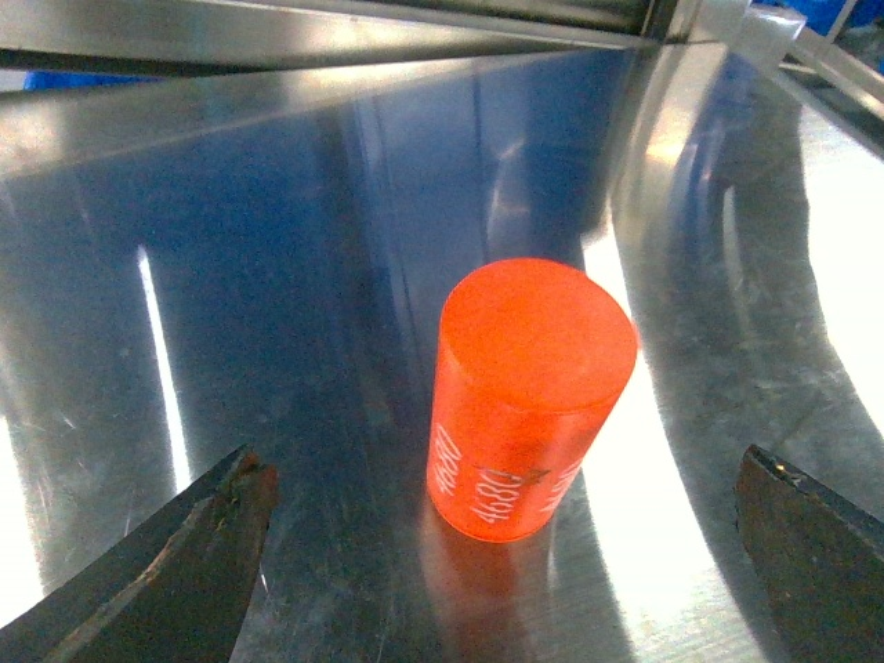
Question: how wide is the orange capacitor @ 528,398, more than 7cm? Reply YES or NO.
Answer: NO

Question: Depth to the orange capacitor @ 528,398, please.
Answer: approx. 0.12m

